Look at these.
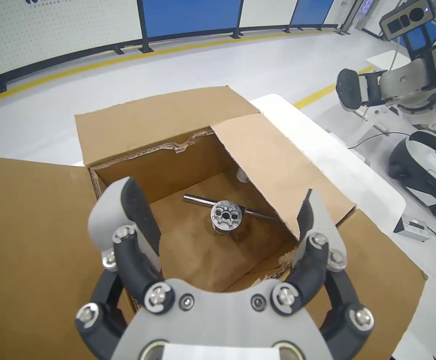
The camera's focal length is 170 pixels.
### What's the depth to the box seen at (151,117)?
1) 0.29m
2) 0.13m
1

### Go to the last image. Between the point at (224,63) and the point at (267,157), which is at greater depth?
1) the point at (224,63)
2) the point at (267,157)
1

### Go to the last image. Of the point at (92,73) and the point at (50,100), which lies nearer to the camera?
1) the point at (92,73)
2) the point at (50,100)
2

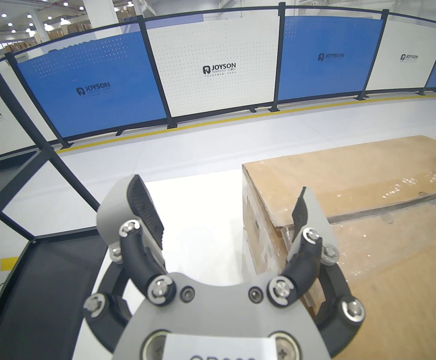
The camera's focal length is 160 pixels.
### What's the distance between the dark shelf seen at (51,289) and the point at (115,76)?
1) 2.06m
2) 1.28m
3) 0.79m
1

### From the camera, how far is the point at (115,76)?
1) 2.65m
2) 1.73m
2

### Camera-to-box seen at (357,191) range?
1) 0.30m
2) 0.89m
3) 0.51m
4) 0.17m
4

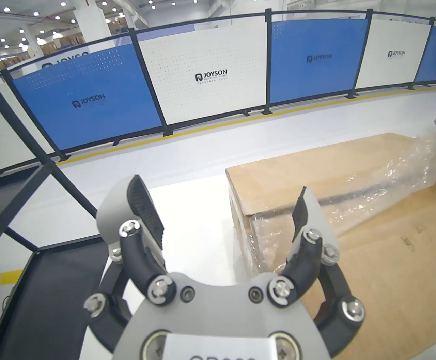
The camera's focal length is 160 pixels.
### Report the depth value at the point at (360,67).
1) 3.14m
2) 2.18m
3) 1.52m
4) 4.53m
2

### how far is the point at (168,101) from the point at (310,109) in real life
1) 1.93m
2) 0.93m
1

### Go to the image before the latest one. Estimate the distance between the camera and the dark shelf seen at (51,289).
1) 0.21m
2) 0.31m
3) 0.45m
3

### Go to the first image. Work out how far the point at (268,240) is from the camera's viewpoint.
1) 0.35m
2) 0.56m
1

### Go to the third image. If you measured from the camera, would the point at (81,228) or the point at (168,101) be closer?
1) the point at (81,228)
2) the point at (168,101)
1

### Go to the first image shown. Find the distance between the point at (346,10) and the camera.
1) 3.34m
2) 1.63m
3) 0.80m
1

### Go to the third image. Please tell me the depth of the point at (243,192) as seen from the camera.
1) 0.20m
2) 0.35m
1

